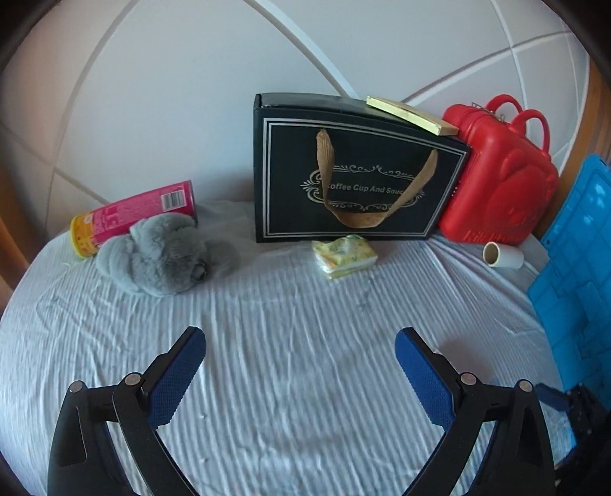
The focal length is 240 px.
What's the camera's distance to the pink can at (134,214)?
Options: 26.2 cm | 6.3 cm | 3.1 cm | 12.9 cm
26.2 cm
Is distance camera to the black gift box at (355,172) smaller than 10 cm?
Options: No | Yes
No
I'm trying to figure out if the grey plush slipper at (164,256) or the yellow tissue pack at (344,256) is closer to the camera. Which?
Options: the grey plush slipper | the yellow tissue pack
the grey plush slipper
In terms of depth, which comes first from the camera: the yellow booklet at (412,115) or the white roll at (504,256)?
Options: the yellow booklet | the white roll
the yellow booklet
Please tell me the depth of pixel (340,344) as seen from the camera.
Options: 23.8 cm | 14.1 cm | 40.0 cm
23.8 cm
